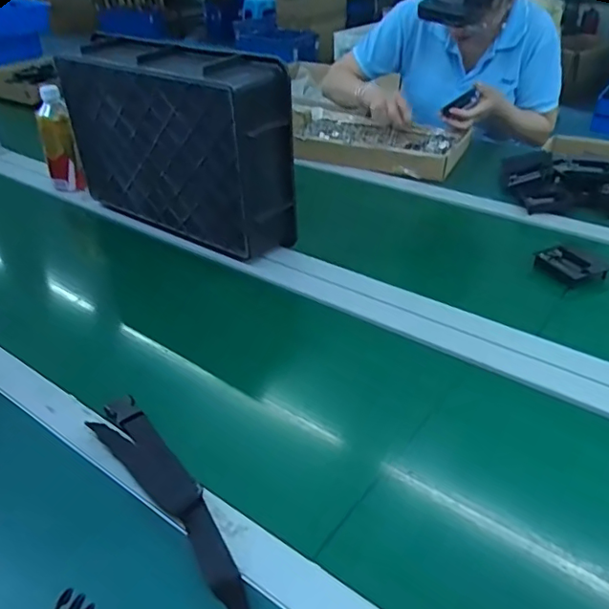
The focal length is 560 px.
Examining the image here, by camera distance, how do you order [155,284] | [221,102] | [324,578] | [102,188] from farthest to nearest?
[155,284] > [102,188] > [221,102] > [324,578]

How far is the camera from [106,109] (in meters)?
0.894

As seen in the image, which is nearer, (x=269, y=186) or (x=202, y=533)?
(x=202, y=533)

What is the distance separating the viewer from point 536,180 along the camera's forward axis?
3.366ft

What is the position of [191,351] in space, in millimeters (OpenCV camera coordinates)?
(-365, 151, 1806)

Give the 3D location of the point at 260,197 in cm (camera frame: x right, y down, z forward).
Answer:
(-6.2, -15.0, 78.2)

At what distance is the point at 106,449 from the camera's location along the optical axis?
0.542 meters

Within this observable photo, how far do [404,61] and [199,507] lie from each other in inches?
52.26

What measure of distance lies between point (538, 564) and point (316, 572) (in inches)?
7.07

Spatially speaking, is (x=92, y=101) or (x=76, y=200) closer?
(x=92, y=101)

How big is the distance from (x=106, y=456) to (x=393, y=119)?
101.7 cm

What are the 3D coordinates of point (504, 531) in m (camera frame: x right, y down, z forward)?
(0.168, 0.191, 0.472)

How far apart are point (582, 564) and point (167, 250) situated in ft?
4.402

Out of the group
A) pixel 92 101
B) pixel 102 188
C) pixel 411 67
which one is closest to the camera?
pixel 92 101

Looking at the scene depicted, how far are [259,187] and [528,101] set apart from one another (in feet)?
2.998

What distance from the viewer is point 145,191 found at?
90.2 cm

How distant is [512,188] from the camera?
103.7 centimetres

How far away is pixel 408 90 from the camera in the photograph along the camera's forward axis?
1497mm

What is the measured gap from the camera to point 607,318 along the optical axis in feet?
3.520

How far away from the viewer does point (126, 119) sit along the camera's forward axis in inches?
35.07

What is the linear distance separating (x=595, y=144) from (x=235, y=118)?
4.541ft

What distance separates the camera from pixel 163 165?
2.821ft
